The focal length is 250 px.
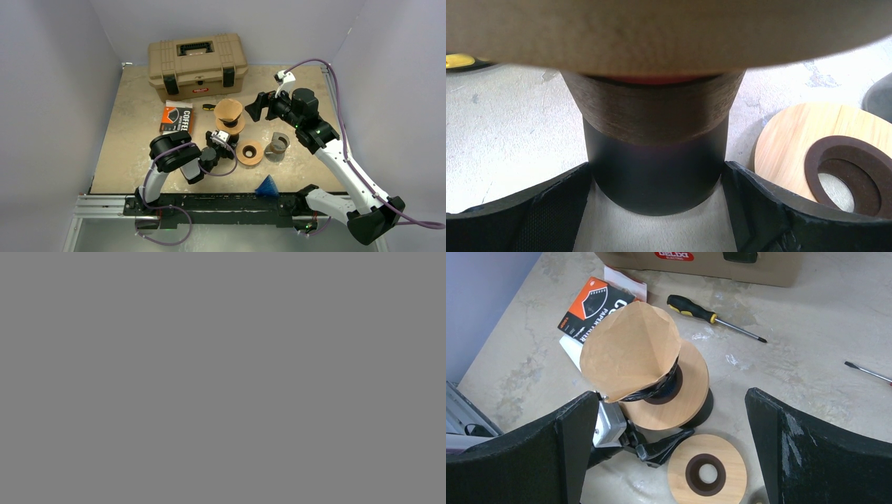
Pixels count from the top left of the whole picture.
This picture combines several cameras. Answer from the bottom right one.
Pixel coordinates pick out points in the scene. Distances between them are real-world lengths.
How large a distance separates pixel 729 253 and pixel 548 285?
0.50 m

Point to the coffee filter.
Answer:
(628, 350)

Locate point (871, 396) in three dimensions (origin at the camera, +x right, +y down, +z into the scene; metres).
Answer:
(0.289, 0.026, 0.355)

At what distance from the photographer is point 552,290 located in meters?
0.64

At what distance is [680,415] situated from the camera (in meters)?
0.29

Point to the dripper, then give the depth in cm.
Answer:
(686, 384), 29.8 cm

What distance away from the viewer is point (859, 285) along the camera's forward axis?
0.40 meters

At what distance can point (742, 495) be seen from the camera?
35.1 centimetres

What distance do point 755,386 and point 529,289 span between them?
0.63 m

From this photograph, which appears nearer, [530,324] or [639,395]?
[639,395]

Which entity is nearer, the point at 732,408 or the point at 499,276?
the point at 732,408

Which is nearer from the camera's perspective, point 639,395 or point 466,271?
point 639,395

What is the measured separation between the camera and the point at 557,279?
25.53 inches

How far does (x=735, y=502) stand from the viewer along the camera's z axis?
1.150 feet

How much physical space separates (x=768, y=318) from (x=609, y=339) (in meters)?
0.30

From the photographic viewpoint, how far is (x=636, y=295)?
19.44 inches

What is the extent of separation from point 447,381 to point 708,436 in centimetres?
70.2

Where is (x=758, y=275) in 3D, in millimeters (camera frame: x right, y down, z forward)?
(152, -174, 432)

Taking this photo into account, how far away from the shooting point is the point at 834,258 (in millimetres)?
430
